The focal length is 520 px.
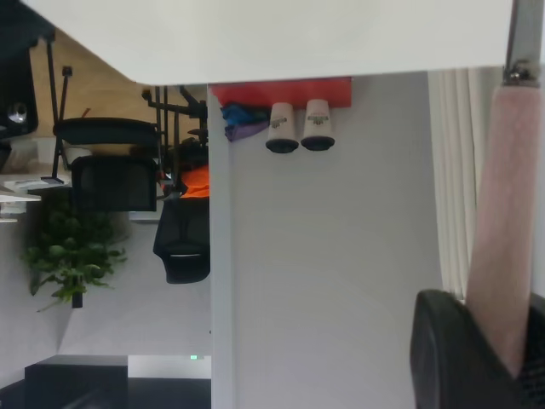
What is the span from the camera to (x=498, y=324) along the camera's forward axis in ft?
0.389

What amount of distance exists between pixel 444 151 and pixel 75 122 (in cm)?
216.9

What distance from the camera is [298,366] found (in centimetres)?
173.4

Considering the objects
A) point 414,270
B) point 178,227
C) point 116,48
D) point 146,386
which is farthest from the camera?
point 146,386

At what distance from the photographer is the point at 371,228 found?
1688mm

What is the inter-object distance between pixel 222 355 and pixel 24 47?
114.1cm

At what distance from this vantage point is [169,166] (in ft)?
11.191

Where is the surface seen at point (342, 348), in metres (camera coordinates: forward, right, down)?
(1.704, 0.210, 0.451)

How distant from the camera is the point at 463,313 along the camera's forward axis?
11.2 centimetres

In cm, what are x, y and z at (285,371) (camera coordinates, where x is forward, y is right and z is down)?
(174.3, 2.5, 53.5)

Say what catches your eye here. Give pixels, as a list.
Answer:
- pink spoon (502, 229)

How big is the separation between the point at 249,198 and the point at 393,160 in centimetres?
49.5

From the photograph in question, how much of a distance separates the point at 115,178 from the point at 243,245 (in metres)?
1.807

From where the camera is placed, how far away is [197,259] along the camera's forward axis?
13.291 feet

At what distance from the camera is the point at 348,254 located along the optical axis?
1704 millimetres

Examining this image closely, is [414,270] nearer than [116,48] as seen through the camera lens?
No

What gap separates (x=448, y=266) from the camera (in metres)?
1.443

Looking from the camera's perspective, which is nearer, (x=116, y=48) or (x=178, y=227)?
(x=116, y=48)
